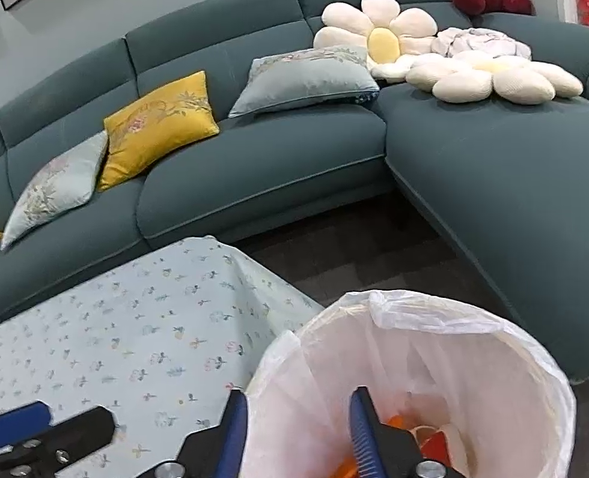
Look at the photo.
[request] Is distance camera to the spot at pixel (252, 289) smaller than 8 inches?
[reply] no
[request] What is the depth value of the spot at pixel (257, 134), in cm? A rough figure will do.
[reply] Estimated at 99 centimeters.
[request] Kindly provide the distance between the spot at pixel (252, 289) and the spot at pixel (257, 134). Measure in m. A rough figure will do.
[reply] Looks like 0.58 meters.
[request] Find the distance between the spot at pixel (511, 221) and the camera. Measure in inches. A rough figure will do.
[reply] The camera is 20 inches from the spot at pixel (511, 221).
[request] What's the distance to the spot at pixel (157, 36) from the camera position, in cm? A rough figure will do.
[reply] The depth is 129 centimeters.
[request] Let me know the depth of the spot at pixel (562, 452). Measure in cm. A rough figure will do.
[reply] 17 centimeters.
